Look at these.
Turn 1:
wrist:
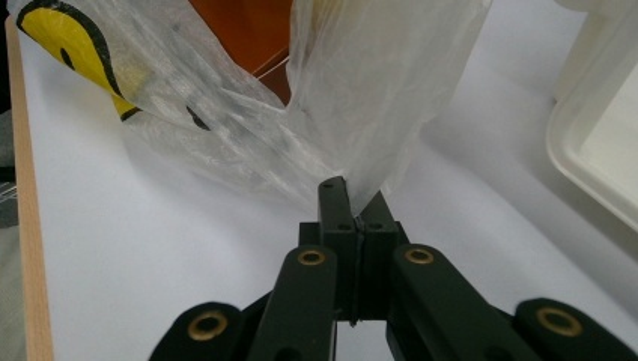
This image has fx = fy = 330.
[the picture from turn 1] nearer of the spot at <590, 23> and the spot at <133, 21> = spot at <590, 23>
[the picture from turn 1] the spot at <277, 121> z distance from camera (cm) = 13.5
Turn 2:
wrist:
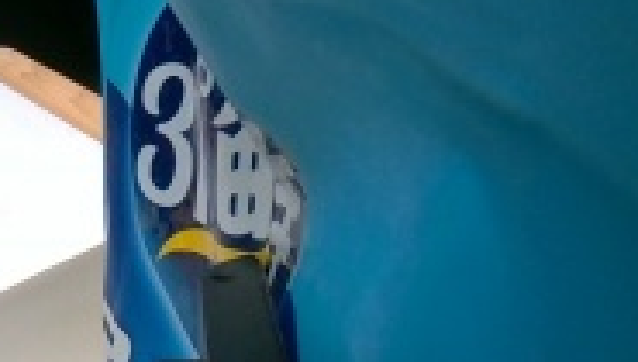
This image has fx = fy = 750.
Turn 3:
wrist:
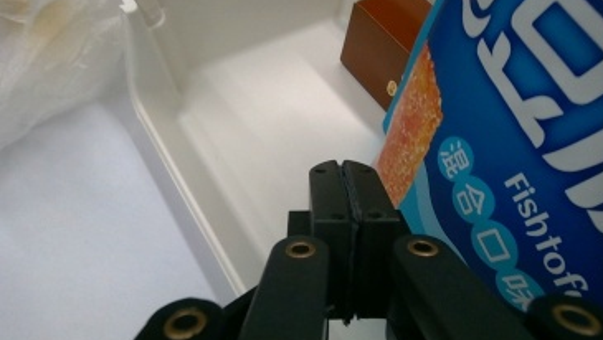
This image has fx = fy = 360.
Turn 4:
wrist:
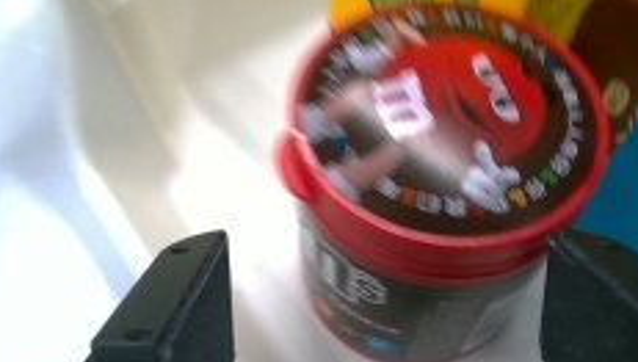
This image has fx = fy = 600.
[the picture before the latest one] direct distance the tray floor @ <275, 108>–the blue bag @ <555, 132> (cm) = 18.5
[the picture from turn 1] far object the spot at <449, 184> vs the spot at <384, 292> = spot at <449, 184>
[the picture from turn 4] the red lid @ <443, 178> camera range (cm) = 11.1
